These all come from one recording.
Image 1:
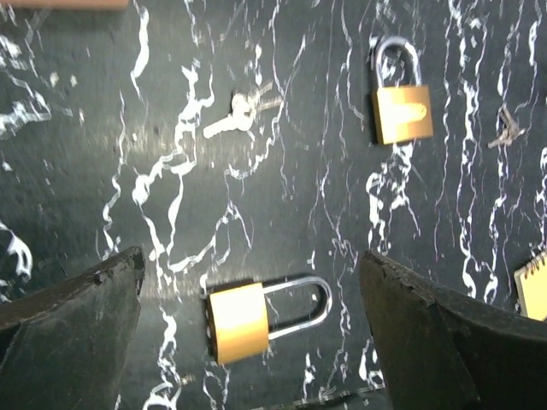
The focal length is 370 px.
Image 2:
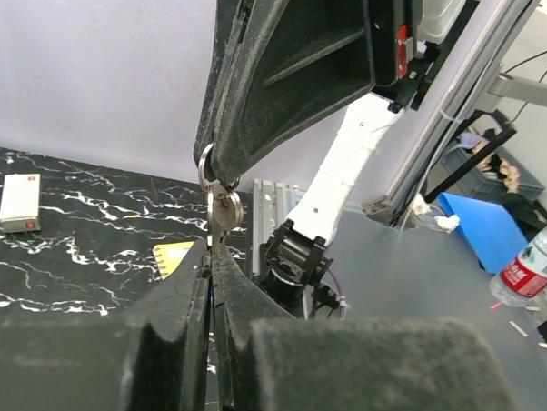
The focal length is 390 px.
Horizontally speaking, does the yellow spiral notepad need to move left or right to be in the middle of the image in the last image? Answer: right
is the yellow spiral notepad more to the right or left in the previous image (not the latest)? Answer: right
